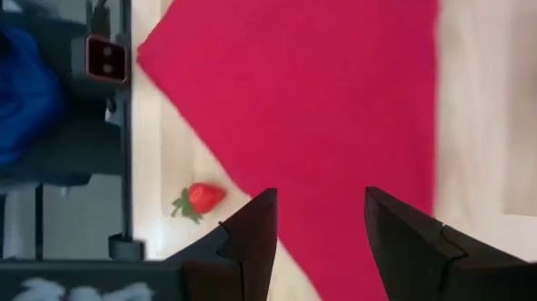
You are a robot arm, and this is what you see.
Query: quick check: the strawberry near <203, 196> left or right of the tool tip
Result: Left.
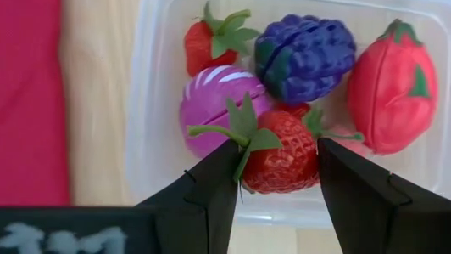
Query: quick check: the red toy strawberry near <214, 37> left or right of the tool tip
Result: Left.
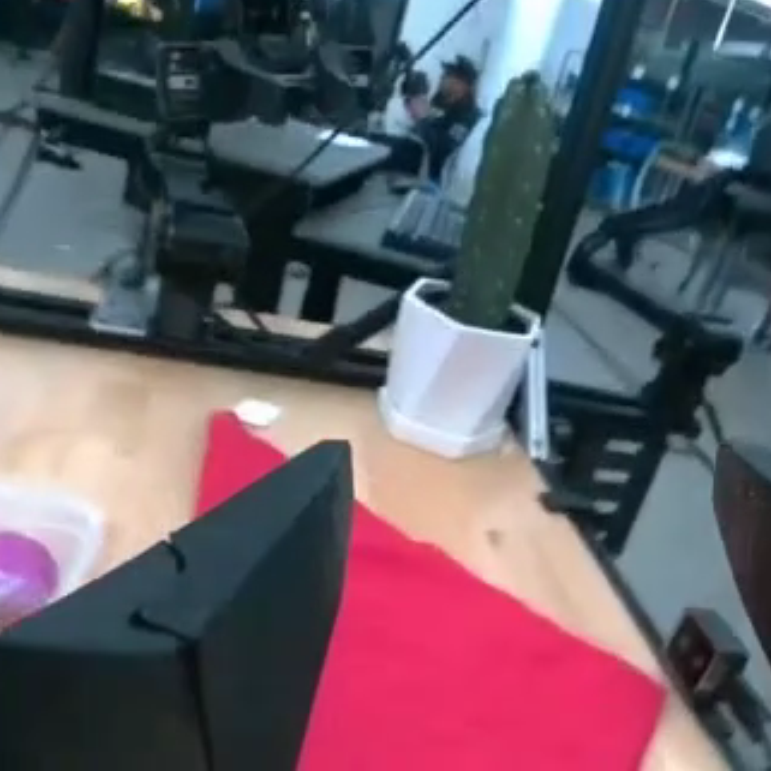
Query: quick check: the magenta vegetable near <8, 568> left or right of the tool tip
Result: Left.
